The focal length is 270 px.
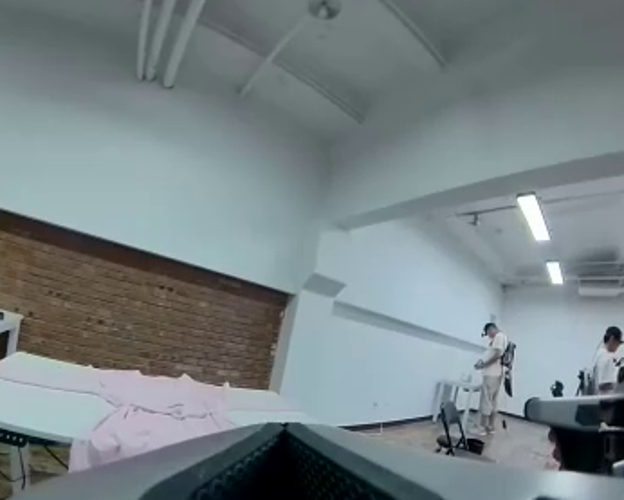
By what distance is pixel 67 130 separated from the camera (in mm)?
1443

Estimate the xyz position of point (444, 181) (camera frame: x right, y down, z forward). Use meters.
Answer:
(0.869, -0.463, 1.736)

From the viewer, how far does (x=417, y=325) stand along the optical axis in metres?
3.644

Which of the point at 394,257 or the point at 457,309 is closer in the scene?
the point at 394,257

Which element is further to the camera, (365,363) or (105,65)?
(365,363)

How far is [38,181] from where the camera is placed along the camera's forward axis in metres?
1.306

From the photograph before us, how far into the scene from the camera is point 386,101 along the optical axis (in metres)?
2.405

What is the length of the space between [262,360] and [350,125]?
2435 millimetres

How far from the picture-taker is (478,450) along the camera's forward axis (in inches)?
88.60

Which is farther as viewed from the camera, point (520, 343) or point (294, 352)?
point (520, 343)

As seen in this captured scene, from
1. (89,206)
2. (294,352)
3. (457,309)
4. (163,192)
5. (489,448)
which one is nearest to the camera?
(89,206)

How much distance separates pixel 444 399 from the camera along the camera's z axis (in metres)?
4.211

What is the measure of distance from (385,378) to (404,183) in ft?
8.335

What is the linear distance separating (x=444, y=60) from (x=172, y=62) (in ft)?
6.754

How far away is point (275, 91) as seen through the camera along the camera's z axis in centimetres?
237.3

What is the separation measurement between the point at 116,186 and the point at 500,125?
99.97 inches

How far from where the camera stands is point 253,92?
2407 millimetres

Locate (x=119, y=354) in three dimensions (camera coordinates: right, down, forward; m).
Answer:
(-1.394, 0.731, 1.587)

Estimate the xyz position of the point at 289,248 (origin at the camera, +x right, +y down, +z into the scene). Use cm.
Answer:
(-20.4, -2.0, 248.0)

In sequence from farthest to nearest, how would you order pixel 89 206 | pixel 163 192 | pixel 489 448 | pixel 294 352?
pixel 489 448 → pixel 294 352 → pixel 163 192 → pixel 89 206

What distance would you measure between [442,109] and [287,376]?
8.135 feet

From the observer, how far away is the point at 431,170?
1832mm

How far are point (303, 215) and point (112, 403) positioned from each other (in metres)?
2.226
